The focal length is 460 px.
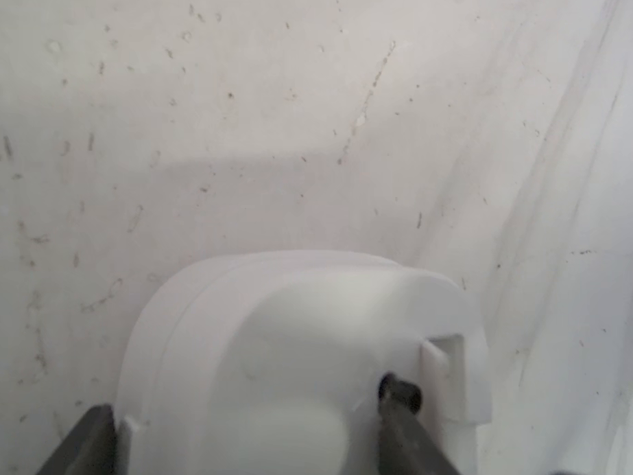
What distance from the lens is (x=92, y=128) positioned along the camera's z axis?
100mm

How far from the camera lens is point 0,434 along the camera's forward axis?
92mm

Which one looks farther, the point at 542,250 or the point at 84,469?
the point at 542,250

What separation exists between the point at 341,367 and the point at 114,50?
8.5cm

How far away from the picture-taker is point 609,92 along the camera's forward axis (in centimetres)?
30.4

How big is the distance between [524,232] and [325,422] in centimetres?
16.7

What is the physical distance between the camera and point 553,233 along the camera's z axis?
0.821 ft

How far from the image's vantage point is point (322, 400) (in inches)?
3.83

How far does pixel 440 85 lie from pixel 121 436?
161mm

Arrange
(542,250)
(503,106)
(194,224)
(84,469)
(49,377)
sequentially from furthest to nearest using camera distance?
(542,250), (503,106), (194,224), (49,377), (84,469)

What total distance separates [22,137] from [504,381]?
204 mm

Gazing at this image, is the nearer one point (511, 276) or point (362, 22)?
point (362, 22)

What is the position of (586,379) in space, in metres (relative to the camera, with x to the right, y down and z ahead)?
(0.134, 0.064, 0.270)

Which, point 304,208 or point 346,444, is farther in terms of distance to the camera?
point 304,208

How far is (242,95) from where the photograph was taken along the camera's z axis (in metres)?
0.127

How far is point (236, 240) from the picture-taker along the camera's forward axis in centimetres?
12.7

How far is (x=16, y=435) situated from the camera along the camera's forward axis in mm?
94

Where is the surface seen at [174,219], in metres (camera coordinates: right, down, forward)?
(-0.037, -0.005, 0.115)

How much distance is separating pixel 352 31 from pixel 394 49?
2.2 cm

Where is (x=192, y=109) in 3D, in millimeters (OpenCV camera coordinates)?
(-33, -32, 116)

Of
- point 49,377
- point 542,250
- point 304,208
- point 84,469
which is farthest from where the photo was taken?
point 542,250

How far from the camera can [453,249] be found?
0.638 ft
